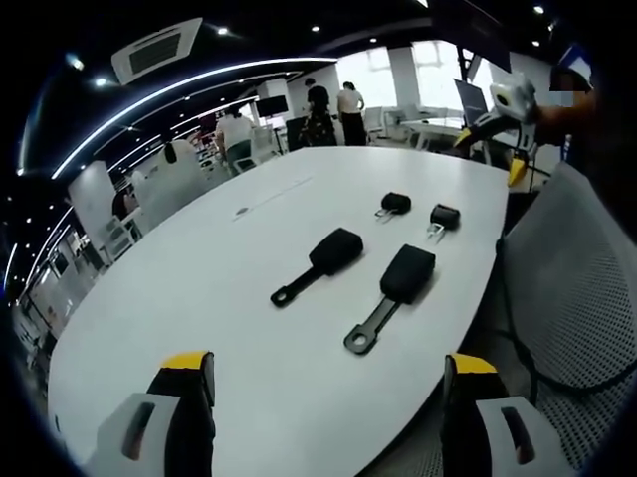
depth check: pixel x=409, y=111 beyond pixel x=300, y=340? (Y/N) Y
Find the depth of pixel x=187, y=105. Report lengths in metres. I'd say 3.686 m.
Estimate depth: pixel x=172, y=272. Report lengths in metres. 0.397 m from the camera.
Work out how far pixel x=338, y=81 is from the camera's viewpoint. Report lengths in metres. It's about 3.769 m away.
